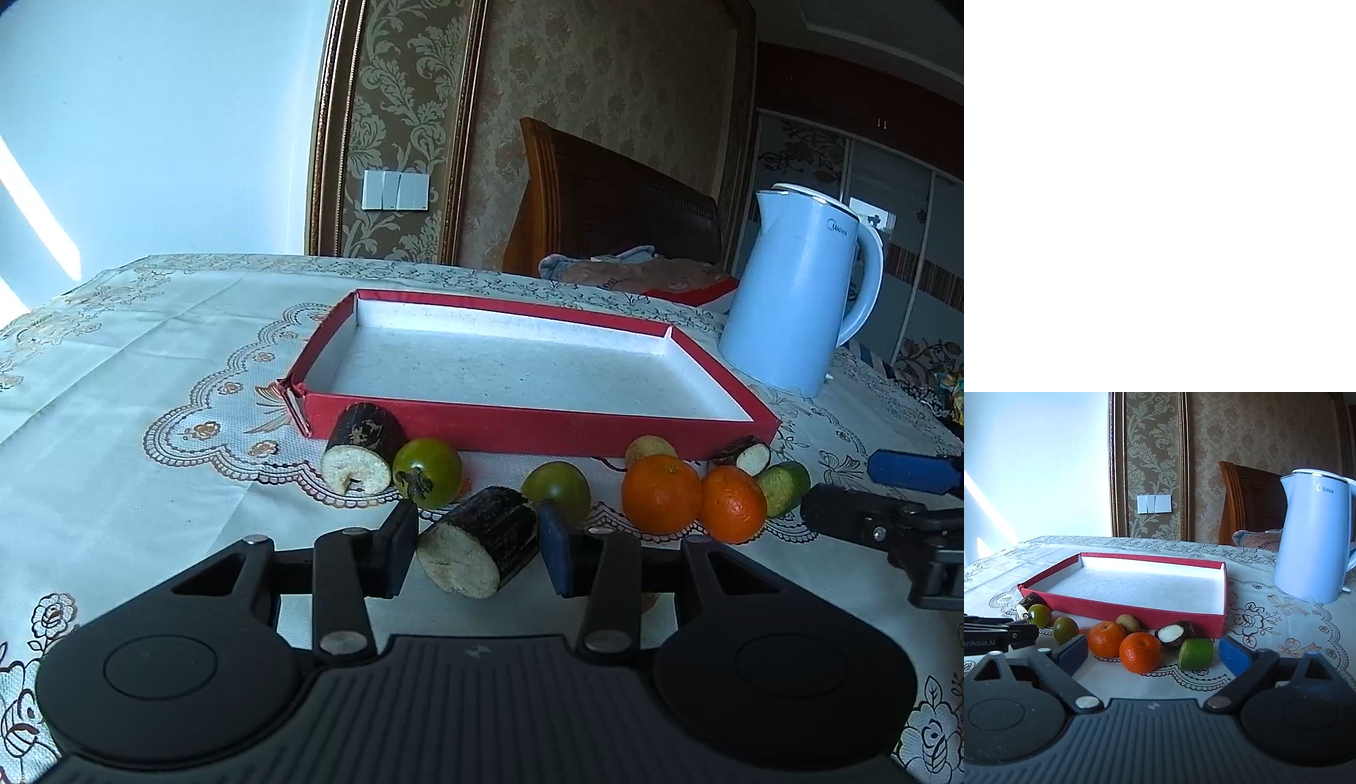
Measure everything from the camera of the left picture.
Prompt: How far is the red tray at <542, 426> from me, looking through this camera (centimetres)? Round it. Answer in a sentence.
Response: Along the camera's viewing axis, the red tray at <542, 426> is 24 centimetres out.

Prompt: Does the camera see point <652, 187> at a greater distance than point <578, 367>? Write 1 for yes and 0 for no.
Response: 1

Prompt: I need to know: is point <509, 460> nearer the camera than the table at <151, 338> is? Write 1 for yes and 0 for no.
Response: 1

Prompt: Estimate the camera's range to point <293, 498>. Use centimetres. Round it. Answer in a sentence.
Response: Seen from the camera, point <293, 498> lies at a depth of 20 centimetres.

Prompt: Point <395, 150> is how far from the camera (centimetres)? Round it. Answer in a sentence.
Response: The estimated depth of point <395, 150> from the camera is 87 centimetres.

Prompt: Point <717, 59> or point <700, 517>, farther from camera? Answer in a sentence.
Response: For point <717, 59> versus point <700, 517>, the deeper object is point <717, 59>.

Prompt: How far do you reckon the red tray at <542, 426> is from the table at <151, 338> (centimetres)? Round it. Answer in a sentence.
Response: The vector from the red tray at <542, 426> to the table at <151, 338> has a length of 34 centimetres.

